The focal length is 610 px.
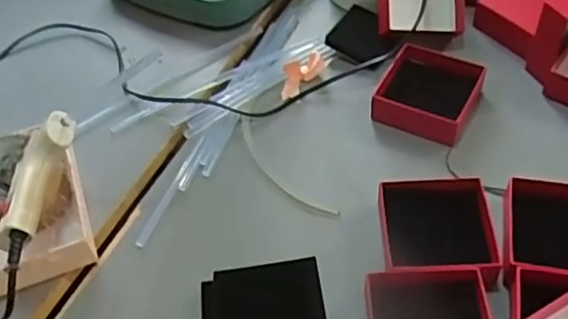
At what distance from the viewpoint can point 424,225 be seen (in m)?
0.520

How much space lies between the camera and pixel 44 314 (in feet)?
1.670

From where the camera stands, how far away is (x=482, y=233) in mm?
515

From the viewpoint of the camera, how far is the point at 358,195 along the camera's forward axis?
1.846 ft

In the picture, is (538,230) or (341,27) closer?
(538,230)

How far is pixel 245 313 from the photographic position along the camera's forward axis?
0.462 metres

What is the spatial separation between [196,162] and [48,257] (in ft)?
0.549

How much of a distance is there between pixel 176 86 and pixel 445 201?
319mm

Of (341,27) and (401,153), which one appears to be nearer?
(401,153)

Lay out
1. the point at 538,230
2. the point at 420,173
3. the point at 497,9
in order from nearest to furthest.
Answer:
the point at 538,230, the point at 420,173, the point at 497,9

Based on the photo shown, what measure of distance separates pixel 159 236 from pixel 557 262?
1.111 feet

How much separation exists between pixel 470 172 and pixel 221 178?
0.236 metres

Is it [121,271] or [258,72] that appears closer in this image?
[121,271]

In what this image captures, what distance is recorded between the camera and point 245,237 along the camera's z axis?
0.547m

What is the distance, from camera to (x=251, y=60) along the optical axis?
2.288 ft

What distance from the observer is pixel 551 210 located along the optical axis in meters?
0.505

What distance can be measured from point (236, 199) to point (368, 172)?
0.422 feet

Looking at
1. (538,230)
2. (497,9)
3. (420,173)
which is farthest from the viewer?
(497,9)

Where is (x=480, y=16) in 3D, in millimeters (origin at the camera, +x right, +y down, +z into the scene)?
(224, -162, 690)

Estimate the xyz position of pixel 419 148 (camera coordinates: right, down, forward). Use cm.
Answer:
(13.3, -1.1, 59.6)

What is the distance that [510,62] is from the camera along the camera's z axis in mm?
656

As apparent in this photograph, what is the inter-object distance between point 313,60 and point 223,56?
110 mm

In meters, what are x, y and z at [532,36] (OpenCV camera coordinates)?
(0.254, -0.126, 0.618)
